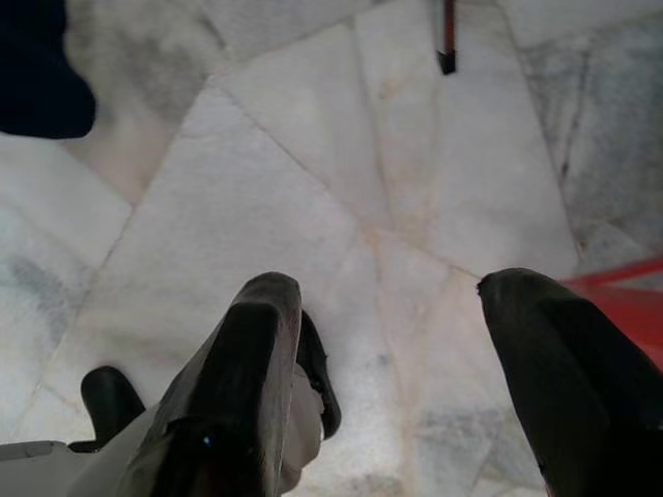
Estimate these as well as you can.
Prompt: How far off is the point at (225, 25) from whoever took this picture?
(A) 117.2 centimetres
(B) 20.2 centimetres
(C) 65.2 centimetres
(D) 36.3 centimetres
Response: C

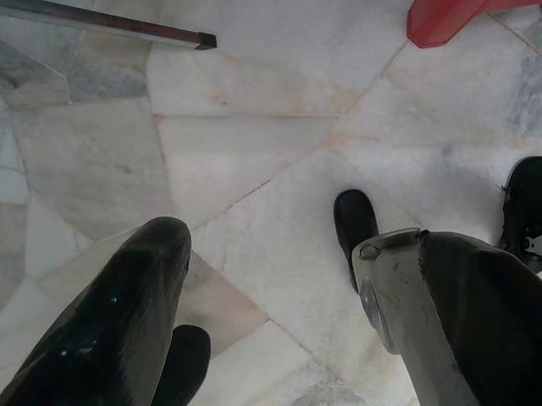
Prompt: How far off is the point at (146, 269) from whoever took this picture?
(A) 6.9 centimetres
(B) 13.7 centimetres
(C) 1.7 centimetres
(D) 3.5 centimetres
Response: A

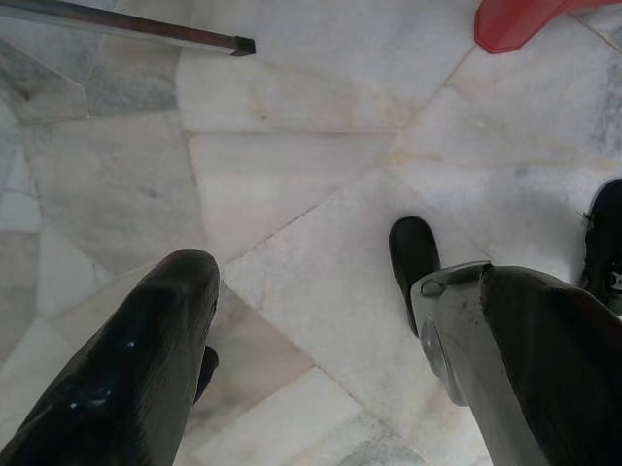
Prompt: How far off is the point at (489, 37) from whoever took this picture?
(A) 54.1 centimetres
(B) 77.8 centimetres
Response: A

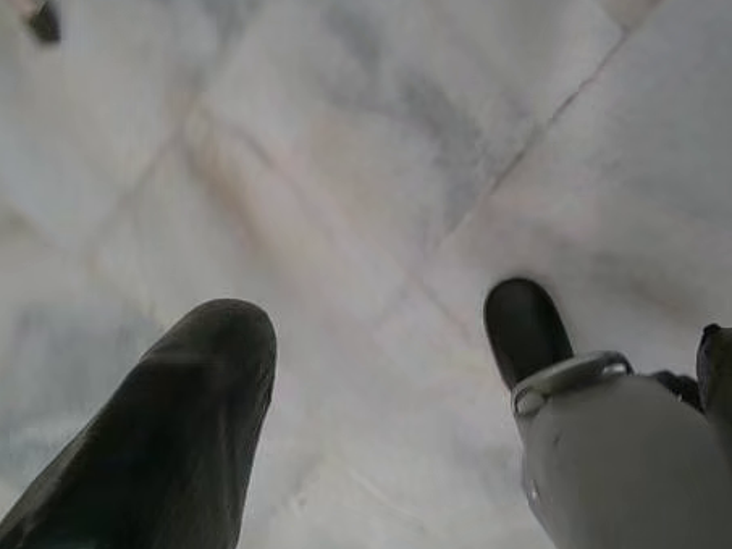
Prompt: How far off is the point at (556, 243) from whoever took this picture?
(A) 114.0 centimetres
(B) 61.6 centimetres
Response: B

